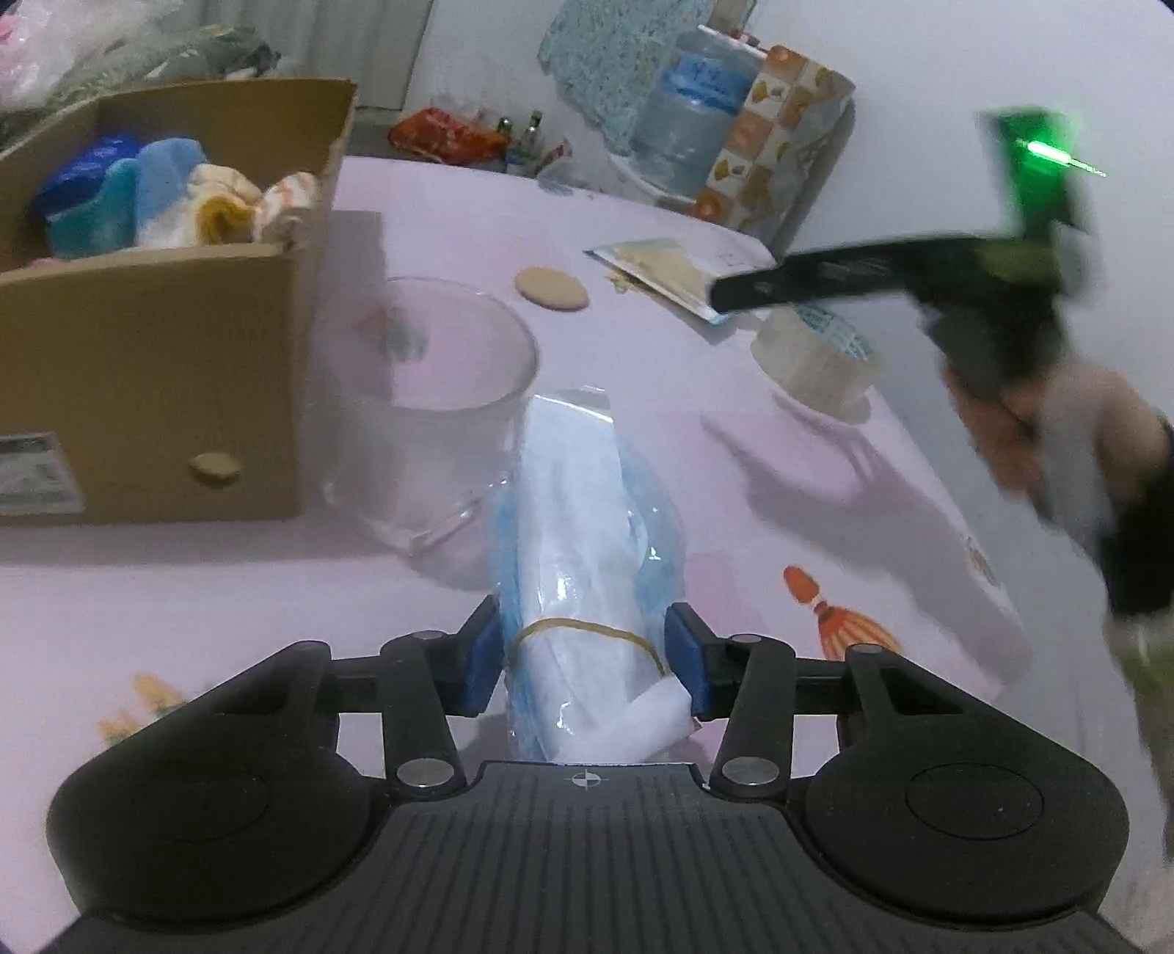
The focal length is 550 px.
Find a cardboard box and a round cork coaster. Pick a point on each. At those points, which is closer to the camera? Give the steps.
Cardboard box: at (144, 362), depth ≈ 11.7 cm
Round cork coaster: at (556, 289), depth ≈ 37.0 cm
Comparison: 11.7 < 37.0
Closer: cardboard box
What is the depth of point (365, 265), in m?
0.323
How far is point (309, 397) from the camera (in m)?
0.157
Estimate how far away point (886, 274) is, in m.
0.167
